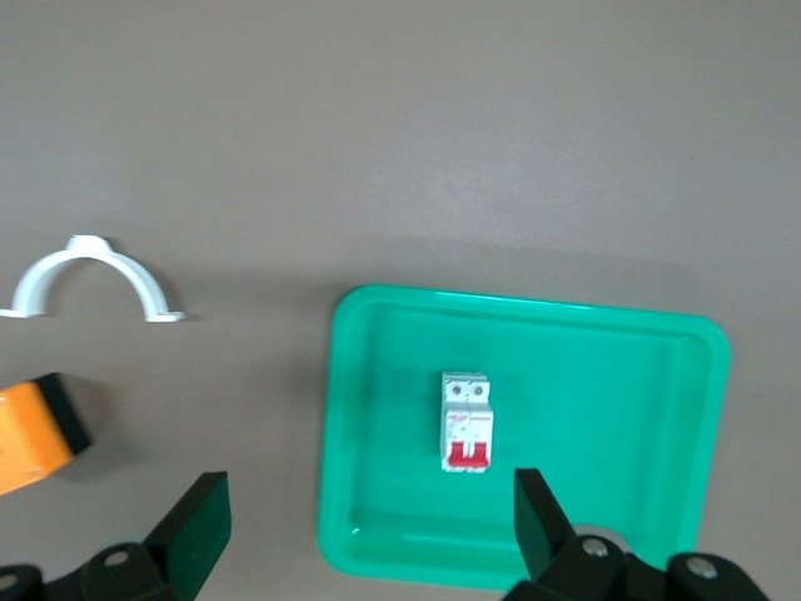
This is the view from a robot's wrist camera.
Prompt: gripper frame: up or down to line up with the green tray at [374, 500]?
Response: down

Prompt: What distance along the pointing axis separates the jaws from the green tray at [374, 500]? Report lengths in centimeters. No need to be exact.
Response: 27 centimeters

